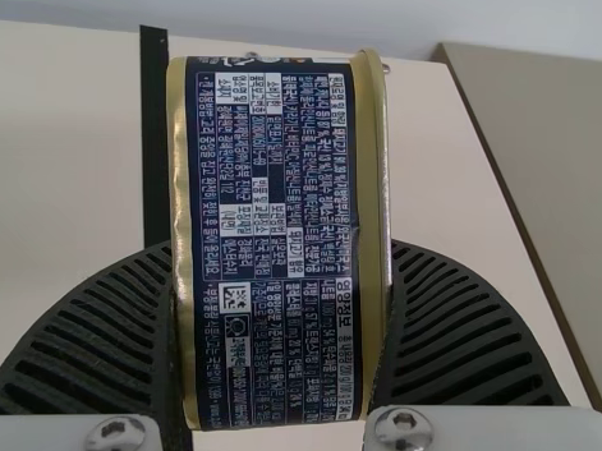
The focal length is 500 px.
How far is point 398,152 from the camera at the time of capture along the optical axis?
0.465 meters

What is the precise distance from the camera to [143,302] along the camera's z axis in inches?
3.94

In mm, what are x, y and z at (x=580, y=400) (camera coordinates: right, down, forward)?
(224, 140, 384)

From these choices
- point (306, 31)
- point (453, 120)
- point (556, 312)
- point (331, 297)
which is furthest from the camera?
point (306, 31)

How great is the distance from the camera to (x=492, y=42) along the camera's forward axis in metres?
0.609

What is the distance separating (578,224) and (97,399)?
51.7cm

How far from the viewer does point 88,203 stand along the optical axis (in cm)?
36.1

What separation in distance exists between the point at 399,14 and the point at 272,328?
0.529m

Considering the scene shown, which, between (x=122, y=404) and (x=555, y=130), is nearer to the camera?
(x=122, y=404)

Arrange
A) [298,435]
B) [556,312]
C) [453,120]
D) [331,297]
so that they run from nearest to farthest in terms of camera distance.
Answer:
[331,297] < [298,435] < [556,312] < [453,120]

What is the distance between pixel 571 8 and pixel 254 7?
0.379 meters

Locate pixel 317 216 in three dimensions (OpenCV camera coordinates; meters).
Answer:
(0.004, -0.002, 0.105)

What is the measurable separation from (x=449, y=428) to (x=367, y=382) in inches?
1.87

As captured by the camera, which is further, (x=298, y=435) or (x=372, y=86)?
(x=298, y=435)

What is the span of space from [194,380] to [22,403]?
0.113 ft

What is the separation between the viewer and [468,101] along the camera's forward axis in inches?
21.25

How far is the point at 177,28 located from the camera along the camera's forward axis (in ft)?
1.709

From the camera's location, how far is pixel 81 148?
0.383 meters

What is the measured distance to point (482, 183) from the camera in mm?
476

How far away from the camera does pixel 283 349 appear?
10.5cm

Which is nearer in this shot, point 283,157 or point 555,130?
point 283,157

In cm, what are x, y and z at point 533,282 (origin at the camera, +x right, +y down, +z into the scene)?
(20.6, 5.1, 43.2)

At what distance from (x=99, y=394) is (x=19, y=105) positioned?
381 mm
